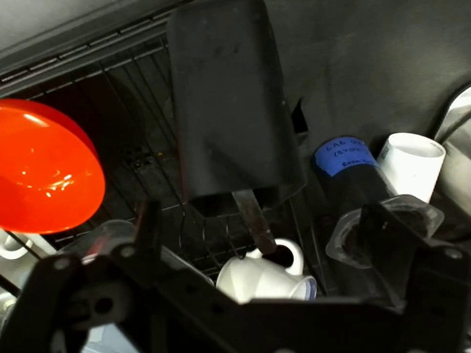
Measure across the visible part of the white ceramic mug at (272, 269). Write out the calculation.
Actual span: about 10.0 cm
Endpoints: (219, 273), (303, 268)
Span in pixels = sqrt((303 - 219)^2 + (273 - 268)^2) = 84 px
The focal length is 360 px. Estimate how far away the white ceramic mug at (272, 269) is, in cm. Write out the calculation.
Distance = focal length * actual span / span in pixels = 360 * 10.0 / 84 = 42.9 cm
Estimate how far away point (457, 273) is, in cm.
10.4
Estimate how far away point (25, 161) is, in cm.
34.2
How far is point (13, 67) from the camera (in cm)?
33.3
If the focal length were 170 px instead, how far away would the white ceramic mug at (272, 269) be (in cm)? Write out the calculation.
Distance = focal length * actual span / span in pixels = 170 * 10.0 / 84 = 20.2 cm
